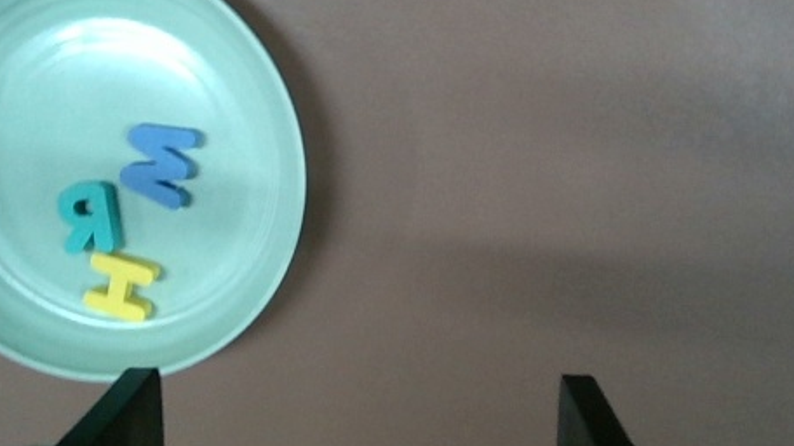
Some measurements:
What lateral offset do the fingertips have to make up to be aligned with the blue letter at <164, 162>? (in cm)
Left: 10.2 centimeters
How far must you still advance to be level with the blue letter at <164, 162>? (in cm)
15.6 centimeters
